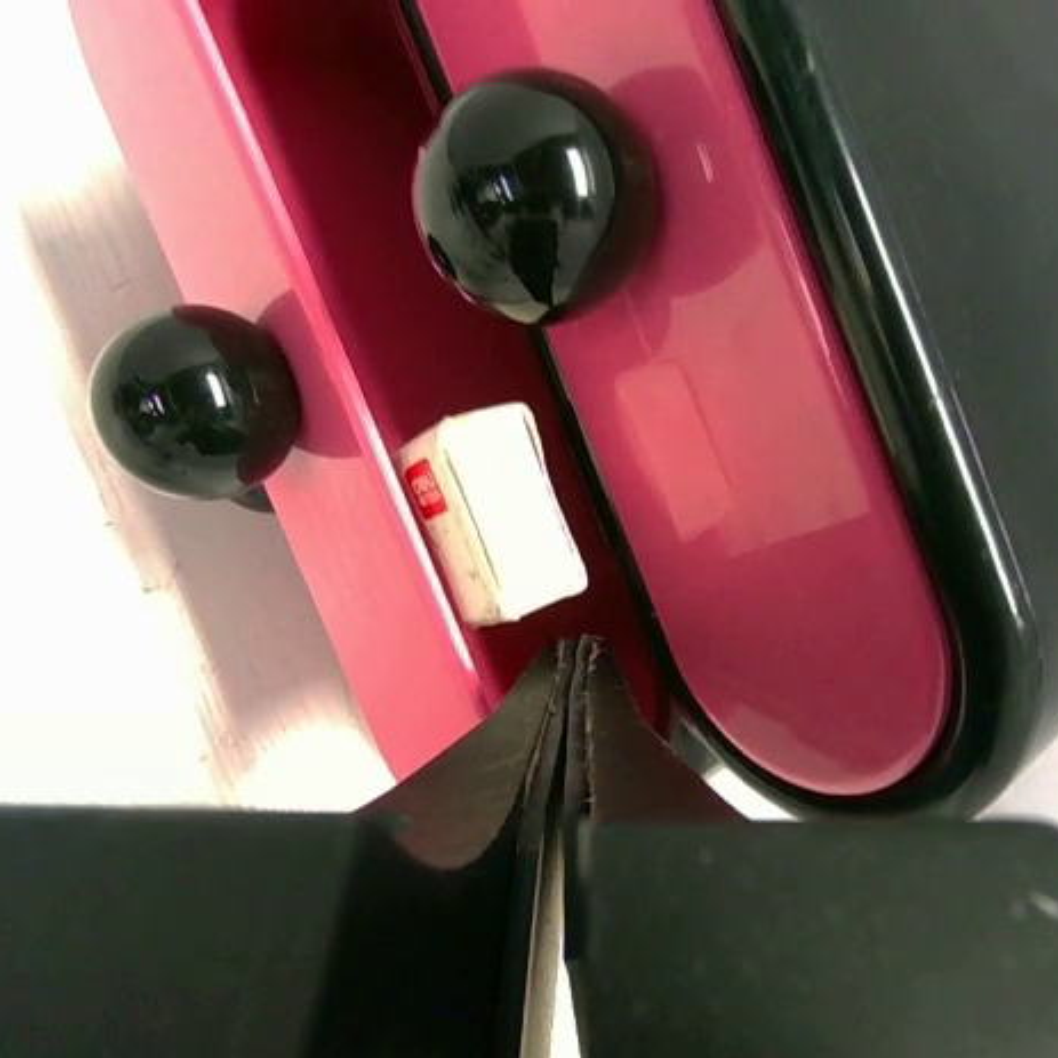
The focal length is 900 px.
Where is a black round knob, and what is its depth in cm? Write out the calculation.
Position in the image: (195, 401)
Edges: (101, 440), (288, 372)
Apparent size = √((288 - 101)² + (440 - 372)²) = 199 px
True size ≈ 3.0 cm
Depth = focal length · true size / apparent size = 900 · 3.0 / 199 = 13.6 cm
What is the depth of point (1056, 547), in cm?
10.8
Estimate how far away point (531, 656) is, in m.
0.14
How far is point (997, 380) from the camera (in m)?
0.11
